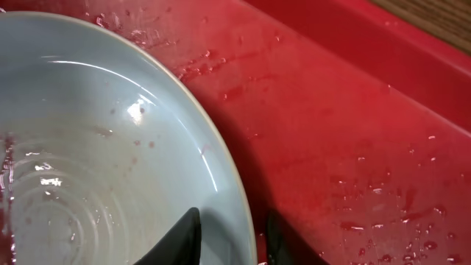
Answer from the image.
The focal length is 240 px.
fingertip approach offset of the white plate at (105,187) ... 1.1 centimeters
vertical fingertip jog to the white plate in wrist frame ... 0.6 centimeters up
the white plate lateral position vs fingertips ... 5.5 centimeters to the left
